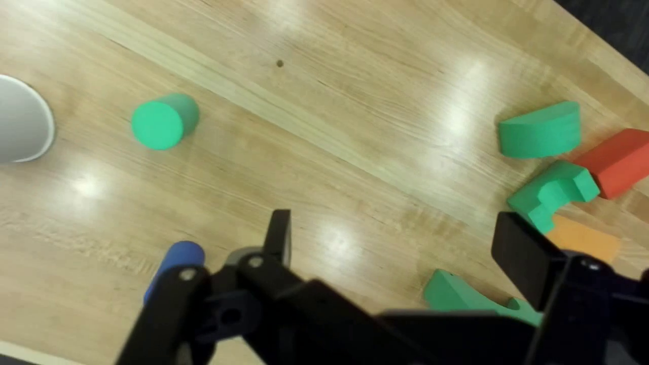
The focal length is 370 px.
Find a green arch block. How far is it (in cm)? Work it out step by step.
Location: (541, 133)
Edge pixels: (534, 111), (548, 155)
Size in the image = √((548 − 534)² + (155 − 111)²) = 46 px
Actual size ≈ 4.8 cm
Distance from the camera = focal length × actual size / size in the image = 370 × 4.8 / 46 = 38.6 cm
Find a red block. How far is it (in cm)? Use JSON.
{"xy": [616, 161], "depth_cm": 38.2}
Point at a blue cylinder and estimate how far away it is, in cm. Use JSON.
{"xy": [185, 254], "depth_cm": 36.3}
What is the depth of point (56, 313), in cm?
39.1
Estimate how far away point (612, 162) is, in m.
0.383
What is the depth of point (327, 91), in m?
0.359
